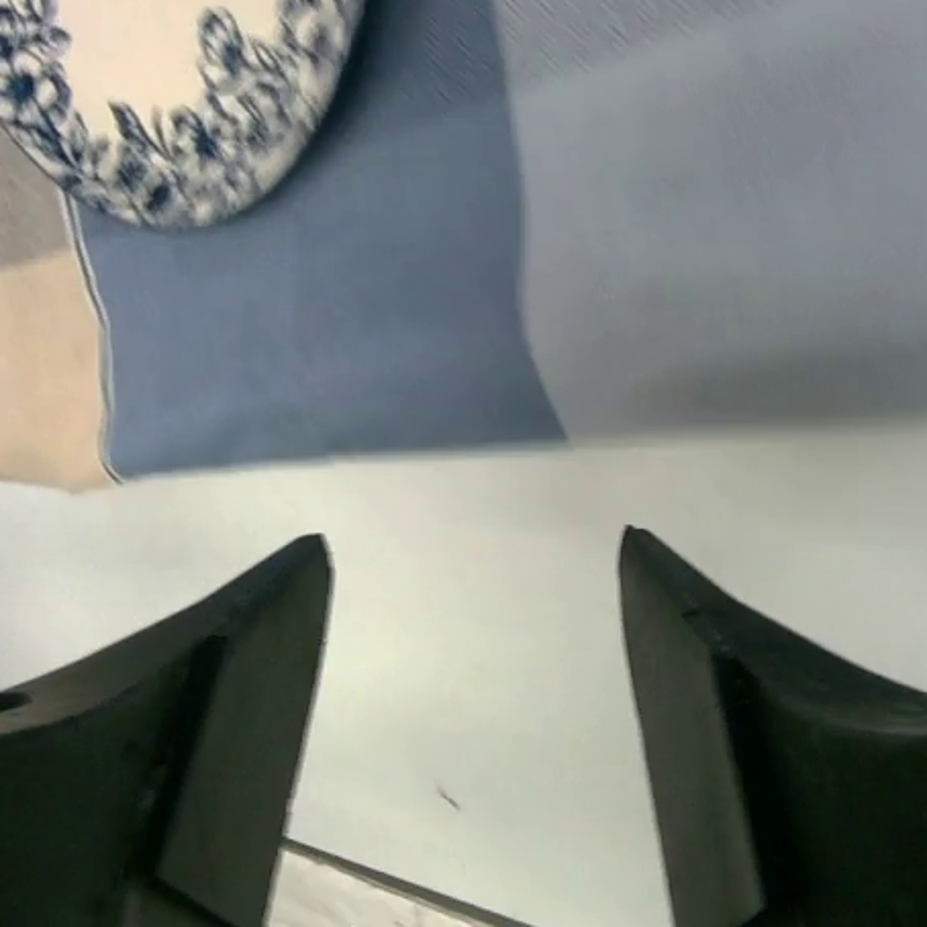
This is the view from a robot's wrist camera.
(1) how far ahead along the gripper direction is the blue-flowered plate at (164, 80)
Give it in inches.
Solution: 7.6
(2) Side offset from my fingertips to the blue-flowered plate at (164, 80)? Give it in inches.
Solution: left: 4.4
